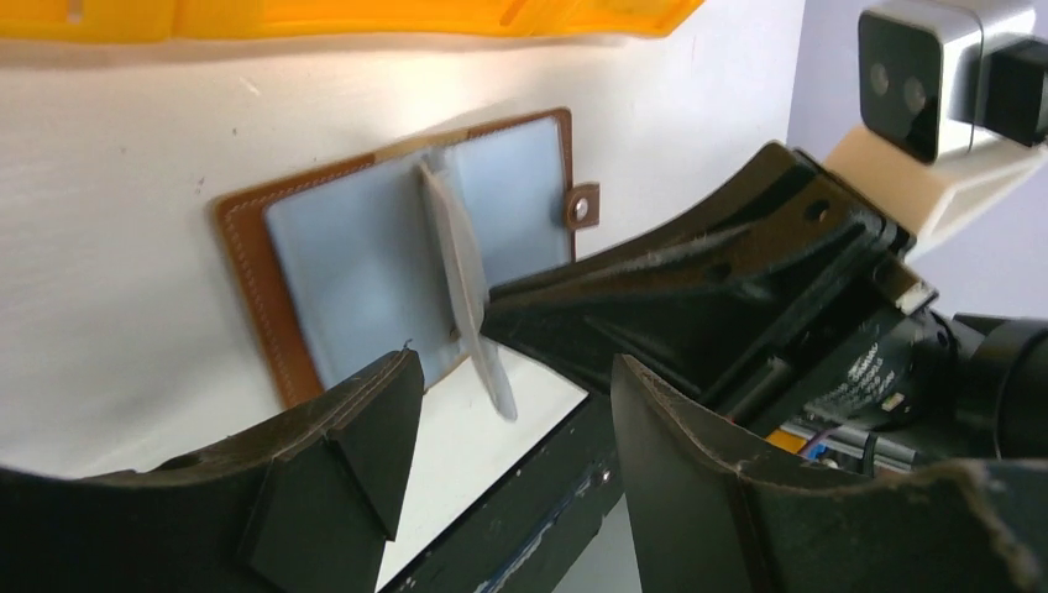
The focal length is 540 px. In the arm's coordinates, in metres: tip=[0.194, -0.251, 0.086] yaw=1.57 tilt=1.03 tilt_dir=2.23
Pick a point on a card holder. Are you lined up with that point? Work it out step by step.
Card holder: at (329, 237)
Spot straight below the gripper: (351, 306)
Offset right in the picture ≈ -0.005 m
Offset up in the picture ≈ 0.026 m
Picture right, in the arm's axes = (cos(yaw), sin(yaw)) = (cos(1.57), sin(1.57)) = (0.001, 1.000)
Picture up, in the arm's axes = (-sin(yaw), cos(yaw)) = (-1.000, 0.001)
Move = offset right · picture right + offset up · picture up = -0.005 · (0.001, 1.000) + 0.026 · (-1.000, 0.001) = (-0.026, -0.005) m
Target = tip + move = (0.194, -0.251) + (-0.026, -0.005) = (0.168, -0.256) m
Distance to move = √((-0.026)² + (-0.005)²) = 0.026 m
Lined up (within 0.02 m)? 0.026 ≥ 0.02, so no
